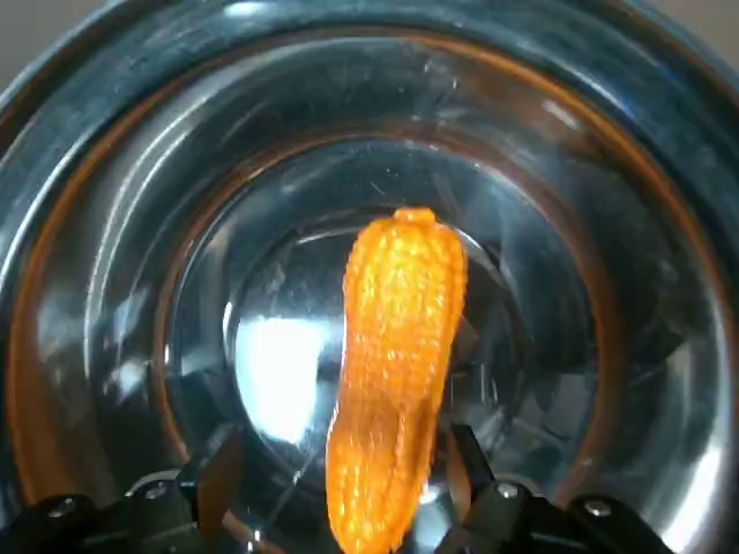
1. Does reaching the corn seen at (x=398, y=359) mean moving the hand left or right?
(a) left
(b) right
b
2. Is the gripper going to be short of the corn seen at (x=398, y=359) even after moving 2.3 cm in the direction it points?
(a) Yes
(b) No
b
